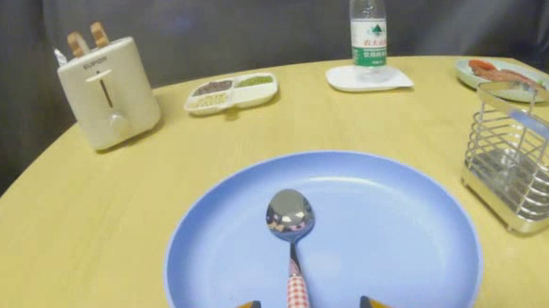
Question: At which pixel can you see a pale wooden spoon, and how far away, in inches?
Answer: can't see any pale wooden spoon

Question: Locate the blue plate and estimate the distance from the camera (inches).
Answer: (403, 229), 8.4 inches

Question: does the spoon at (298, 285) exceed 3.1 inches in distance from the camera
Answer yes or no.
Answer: yes

